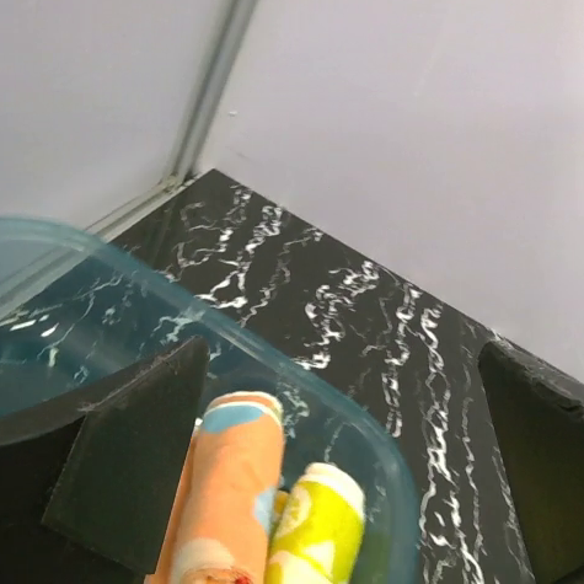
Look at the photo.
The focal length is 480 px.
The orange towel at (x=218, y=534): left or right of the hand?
Left.
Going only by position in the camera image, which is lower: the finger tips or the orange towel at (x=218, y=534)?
The orange towel at (x=218, y=534).
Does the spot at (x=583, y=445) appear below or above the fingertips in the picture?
Below.
